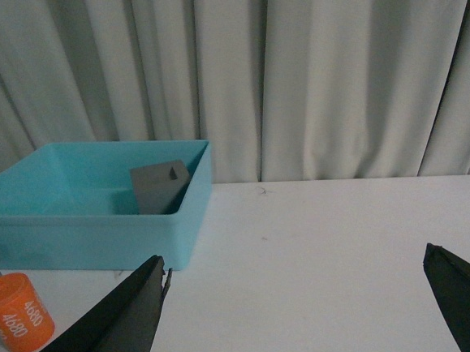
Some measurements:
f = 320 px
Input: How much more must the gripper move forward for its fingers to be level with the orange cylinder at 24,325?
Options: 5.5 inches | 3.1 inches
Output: 5.5 inches
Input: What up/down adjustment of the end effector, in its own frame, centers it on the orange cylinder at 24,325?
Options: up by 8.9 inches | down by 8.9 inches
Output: down by 8.9 inches
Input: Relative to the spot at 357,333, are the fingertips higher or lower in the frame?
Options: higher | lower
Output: higher
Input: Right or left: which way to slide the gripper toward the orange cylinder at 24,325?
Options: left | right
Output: left
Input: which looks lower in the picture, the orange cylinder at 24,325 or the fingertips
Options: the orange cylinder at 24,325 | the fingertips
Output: the orange cylinder at 24,325
